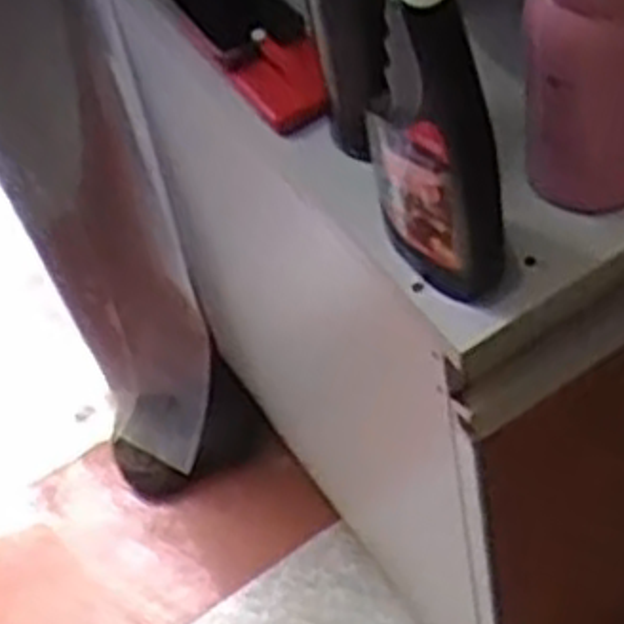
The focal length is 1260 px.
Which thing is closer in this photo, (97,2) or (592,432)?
(97,2)

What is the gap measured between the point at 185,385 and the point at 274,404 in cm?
10.4

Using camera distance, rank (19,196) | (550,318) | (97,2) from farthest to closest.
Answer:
1. (19,196)
2. (97,2)
3. (550,318)

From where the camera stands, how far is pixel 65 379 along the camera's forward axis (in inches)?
62.17

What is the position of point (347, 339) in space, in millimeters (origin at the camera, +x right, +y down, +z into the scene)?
(34, 27, 1217)

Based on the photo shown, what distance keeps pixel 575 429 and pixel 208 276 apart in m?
0.729

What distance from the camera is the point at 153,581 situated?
1.401 meters

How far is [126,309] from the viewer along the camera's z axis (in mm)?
1365

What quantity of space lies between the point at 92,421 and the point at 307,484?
0.288 meters

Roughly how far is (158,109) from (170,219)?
14.7 centimetres

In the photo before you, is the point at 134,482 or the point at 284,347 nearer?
the point at 284,347

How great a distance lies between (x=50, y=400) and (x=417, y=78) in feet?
3.464

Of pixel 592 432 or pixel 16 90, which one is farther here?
pixel 592 432

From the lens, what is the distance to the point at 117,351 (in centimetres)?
141.1

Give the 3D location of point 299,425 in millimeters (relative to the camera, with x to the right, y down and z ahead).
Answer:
(-13, 122, 1368)

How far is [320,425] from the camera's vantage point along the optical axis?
1327 millimetres

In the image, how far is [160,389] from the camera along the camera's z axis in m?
1.430

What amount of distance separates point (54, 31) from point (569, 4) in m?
0.490

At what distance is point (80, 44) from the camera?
101.0 cm

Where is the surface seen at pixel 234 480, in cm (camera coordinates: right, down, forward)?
(-8.7, 19.2, 145.8)

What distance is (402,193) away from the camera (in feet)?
2.331

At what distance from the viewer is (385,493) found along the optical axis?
131.7 cm

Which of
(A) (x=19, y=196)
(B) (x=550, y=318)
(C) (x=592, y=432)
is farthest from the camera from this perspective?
(C) (x=592, y=432)
